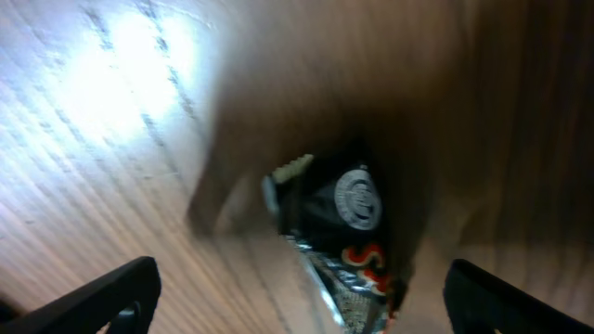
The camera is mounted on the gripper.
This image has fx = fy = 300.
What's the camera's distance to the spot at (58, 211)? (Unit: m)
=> approx. 0.108 meters
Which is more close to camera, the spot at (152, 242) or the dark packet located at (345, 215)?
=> the dark packet located at (345, 215)
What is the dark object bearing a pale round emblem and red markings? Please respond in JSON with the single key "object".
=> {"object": "a small dark packet or wrapper"}
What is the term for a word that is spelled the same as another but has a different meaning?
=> A homograph
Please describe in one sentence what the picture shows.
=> A small, dark, shiny packet with a round emblem and red markings lies on a brown wood-grain surface, with two black gripper fingers visible at the lower edge of the image.
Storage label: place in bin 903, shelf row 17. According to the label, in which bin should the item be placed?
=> The item should be placed in bin 903.
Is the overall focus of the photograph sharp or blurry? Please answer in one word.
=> Blurry
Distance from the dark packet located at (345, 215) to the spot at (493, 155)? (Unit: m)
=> approx. 0.050 meters
